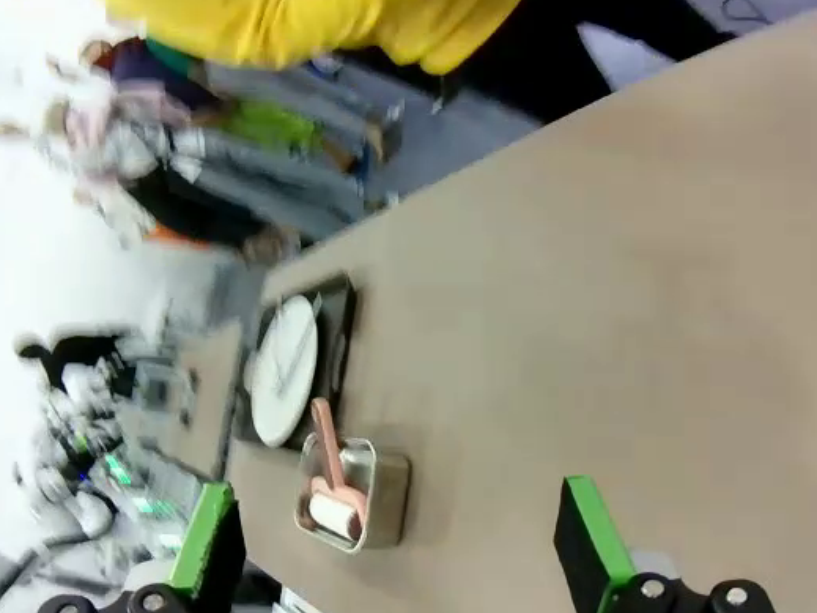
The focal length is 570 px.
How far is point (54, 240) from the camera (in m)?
3.10
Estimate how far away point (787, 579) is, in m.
0.28
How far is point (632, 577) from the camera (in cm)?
9.6
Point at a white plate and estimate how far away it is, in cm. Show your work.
Position in the image: (287, 355)
Endpoints: (268, 444), (300, 296)
Apparent span = √((300 − 268)² + (444 − 296)²) = 151 px
Actual span ≈ 26.3 cm
Depth = focal length × actual span / apparent span = 570 × 26.3 / 151 = 99.3 cm
